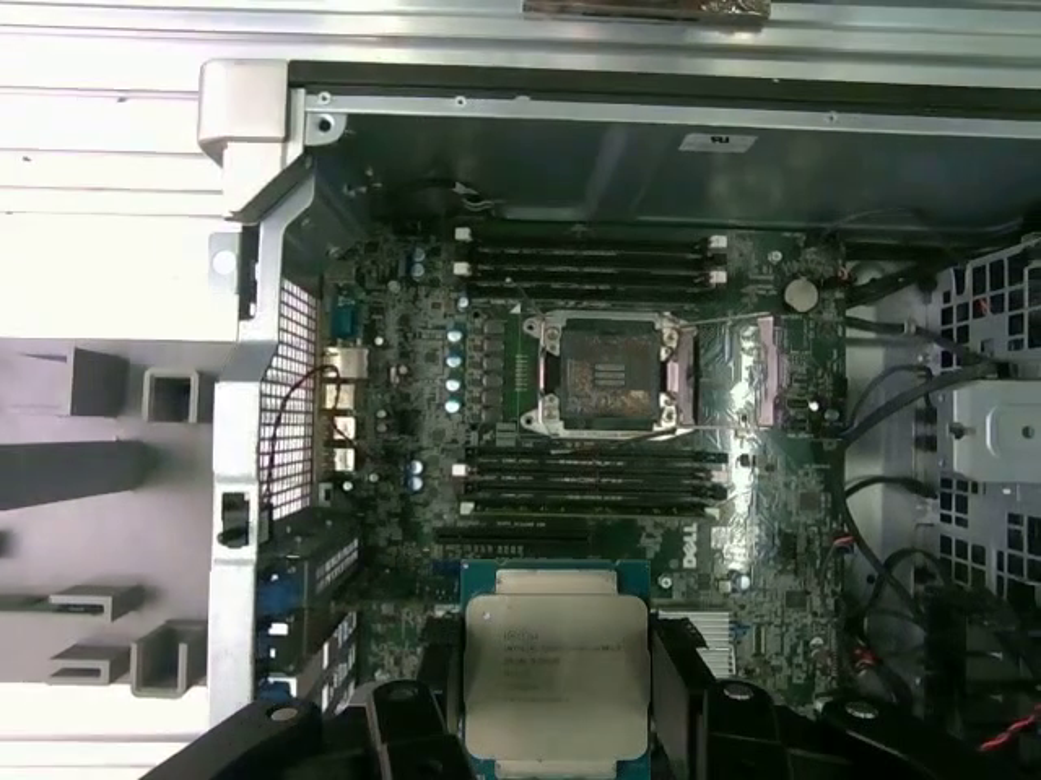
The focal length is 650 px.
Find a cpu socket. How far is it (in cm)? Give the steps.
Location: (615, 369)
Edges: (539, 374), (693, 374)
Size in the image = 693 - 539 = 154 px
True size ≈ 9.0 cm
Depth = focal length * true size / size in the image = 650 * 9.0 / 154 = 38.0 cm
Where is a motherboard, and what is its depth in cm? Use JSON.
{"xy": [561, 397], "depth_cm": 38.1}
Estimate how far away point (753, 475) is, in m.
0.385
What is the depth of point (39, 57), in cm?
40.1
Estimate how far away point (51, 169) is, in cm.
39.9
